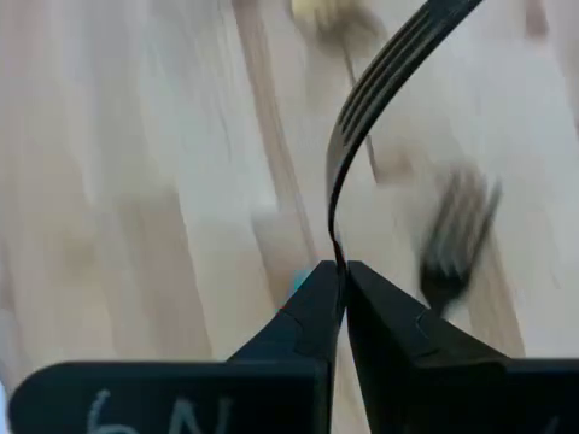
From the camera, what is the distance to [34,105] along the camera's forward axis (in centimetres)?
19.2

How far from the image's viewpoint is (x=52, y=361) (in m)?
0.19

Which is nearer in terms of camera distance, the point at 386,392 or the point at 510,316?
the point at 386,392

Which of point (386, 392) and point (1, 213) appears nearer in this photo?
point (386, 392)

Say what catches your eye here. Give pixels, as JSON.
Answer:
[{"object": "teal-handled fork", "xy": [380, 98]}]

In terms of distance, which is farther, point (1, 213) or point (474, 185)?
point (1, 213)

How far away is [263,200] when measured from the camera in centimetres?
17.6

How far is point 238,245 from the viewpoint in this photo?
177 mm

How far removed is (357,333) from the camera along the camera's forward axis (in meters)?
0.09

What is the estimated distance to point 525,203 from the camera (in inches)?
6.33

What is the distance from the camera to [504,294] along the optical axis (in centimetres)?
16.1

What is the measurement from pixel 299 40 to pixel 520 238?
0.424 feet

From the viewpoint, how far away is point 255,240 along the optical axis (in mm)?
176

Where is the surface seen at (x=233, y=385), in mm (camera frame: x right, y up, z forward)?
(-5, -15, 35)

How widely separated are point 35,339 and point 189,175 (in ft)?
0.35

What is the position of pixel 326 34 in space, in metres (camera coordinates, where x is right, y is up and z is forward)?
(0.017, 0.082, 0.174)

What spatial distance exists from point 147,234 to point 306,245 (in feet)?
0.24

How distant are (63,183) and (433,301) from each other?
177 mm
